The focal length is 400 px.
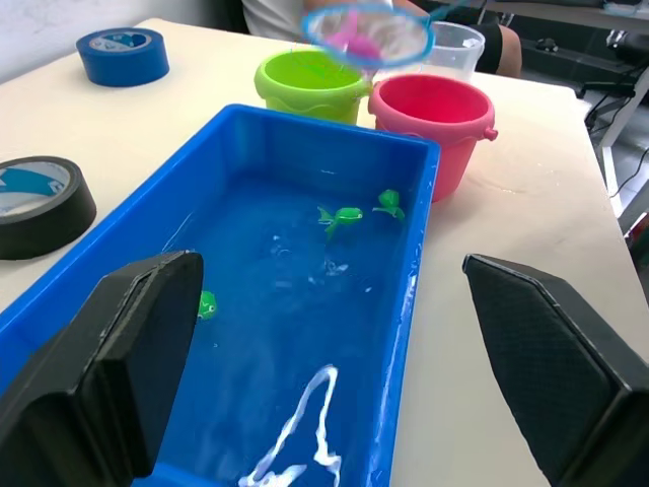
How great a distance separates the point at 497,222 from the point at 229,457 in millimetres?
296

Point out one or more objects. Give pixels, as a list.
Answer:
- clear cup [455,41]

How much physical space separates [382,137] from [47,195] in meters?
0.289

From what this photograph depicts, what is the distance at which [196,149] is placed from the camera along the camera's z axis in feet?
0.964

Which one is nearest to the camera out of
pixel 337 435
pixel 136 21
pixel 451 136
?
pixel 337 435

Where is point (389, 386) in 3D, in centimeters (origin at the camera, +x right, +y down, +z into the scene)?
(2.7, 5.7, 15.8)

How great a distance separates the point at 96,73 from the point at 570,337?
636mm

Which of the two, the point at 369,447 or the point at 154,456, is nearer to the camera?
the point at 154,456

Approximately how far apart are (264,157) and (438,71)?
0.721 ft

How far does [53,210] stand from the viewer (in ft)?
0.950

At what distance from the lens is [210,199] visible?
0.335m

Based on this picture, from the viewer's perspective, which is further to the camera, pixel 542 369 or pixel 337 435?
pixel 337 435

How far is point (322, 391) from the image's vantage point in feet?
0.715

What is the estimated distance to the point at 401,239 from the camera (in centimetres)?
30.5

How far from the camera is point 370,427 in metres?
0.145

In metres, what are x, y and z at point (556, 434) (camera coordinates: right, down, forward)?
(0.040, 0.033, 0.067)

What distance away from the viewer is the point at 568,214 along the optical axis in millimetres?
383

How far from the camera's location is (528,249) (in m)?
0.343
